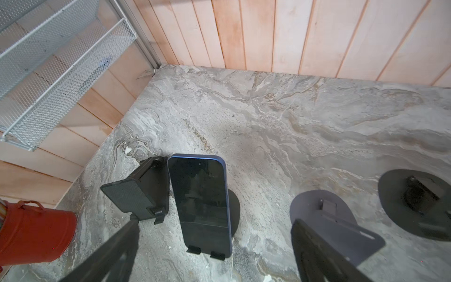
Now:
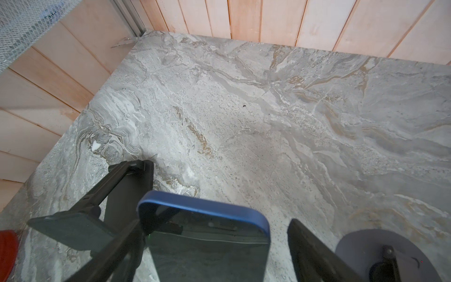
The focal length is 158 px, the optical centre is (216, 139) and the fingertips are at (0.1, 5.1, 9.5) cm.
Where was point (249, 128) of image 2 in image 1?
[236, 131]
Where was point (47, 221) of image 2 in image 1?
[112, 185]
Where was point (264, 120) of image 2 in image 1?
[247, 125]
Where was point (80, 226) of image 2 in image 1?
[130, 189]
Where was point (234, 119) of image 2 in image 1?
[226, 125]
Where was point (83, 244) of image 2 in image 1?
[129, 204]
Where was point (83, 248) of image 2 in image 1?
[127, 210]
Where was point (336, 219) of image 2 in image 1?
[291, 186]
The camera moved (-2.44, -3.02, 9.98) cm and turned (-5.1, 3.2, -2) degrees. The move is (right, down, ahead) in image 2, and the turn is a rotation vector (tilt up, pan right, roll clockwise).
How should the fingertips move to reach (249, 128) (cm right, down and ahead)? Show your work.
In image 1: (236, 131)
Lens distortion: small
Without the rotation = (236, 131) rotated by (5.1, -3.2, 2) degrees = (228, 117)
Disparity in x = 228 − 249 = -21 px
Pixels from centre = 228 − 216 = 12 px
Depth = (focal length × move right − pixels from centre × move ahead) / disparity = (158 × (-2.44) − 12 × 9.98) / (-21) = (-385.52 − 119.76) / (-21) = -505.28 / (-21) = 24.1 cm
Right of the camera ≈ 5.0 cm
Down from the camera ≈ -1.5 cm
Offset = (right, down, depth) − fingertips = (5.0, -1.5, 24.1) − (0.1, 5.1, 9.5) = (4.9, -6.6, 14.6) cm
Is that point where the fingertips would close? no
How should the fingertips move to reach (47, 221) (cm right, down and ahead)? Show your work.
In image 1: (112, 185)
Lens distortion: small
Without the rotation = (112, 185) rotated by (5.1, -3.2, 2) degrees = (100, 168)
Disparity in x = 100 − 47 = 53 px
Pixels from centre = 100 − 216 = -116 px
Depth = (focal length × move right − pixels from centre × move ahead) / disparity = (158 × (-2.44) − (-116) × 9.98) / 53 = (-385.52 − (-1157.68)) / 53 = 772.16 / 53 = 14.6 cm
Right of the camera ≈ -15.7 cm
Down from the camera ≈ 7.2 cm
Offset = (right, down, depth) − fingertips = (-15.7, 7.2, 14.6) − (0.1, 5.1, 9.5) = (-15.8, 2.1, 5.1) cm
Is that point where the fingertips would close? no
